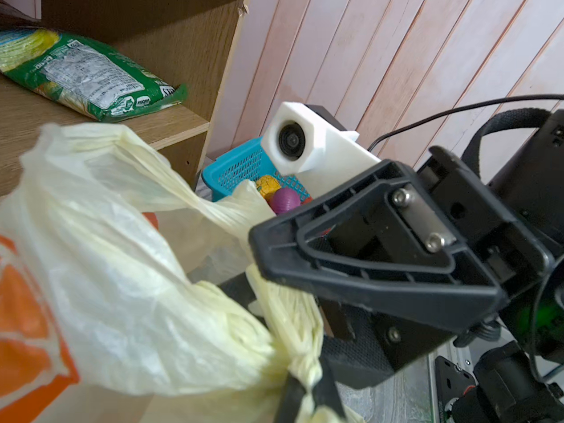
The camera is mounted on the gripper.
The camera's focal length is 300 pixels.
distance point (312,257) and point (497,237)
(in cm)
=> 8.2 centimeters
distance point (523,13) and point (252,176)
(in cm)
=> 53.2 centimeters
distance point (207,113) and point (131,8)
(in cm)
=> 14.0 centimeters
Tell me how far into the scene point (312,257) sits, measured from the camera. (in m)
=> 0.085 meters
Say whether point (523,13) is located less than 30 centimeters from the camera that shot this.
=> No
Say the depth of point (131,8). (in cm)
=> 36.7 centimeters
